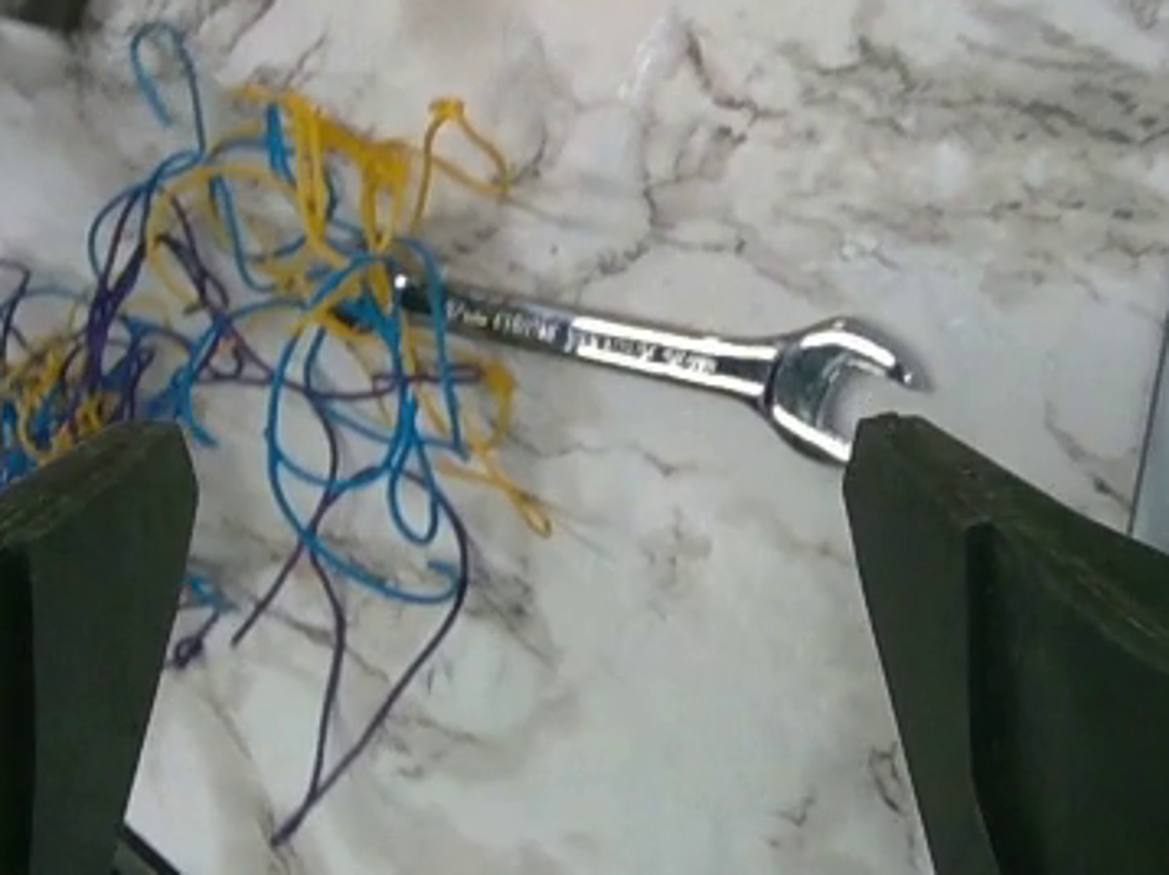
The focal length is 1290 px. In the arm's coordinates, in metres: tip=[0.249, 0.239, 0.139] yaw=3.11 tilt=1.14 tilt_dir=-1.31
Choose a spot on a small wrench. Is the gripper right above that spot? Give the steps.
Small wrench: at (788, 377)
Spot straight below the gripper: (862, 472)
Gap right in the picture ≈ -0.014 m
Gap up in the picture ≈ 0.019 m
Picture right, in the arm's axes = (cos(yaw), sin(yaw)) = (cos(3.11), sin(3.11)) = (-1.000, 0.032)
Picture up, in the arm's axes = (-sin(yaw), cos(yaw)) = (-0.032, -1.000)
Move = gap right · picture right + gap up · picture up = -0.014 · (-1.000, 0.032) + 0.019 · (-0.032, -1.000) = (0.013, -0.019) m
Goal = tip + move = (0.249, 0.239) + (0.013, -0.019) = (0.262, 0.220) m
Distance to move = √(0.013² + (-0.019)²) = 0.023 m
Lined up (within 0.02 m)? 0.023 ≥ 0.02, so no
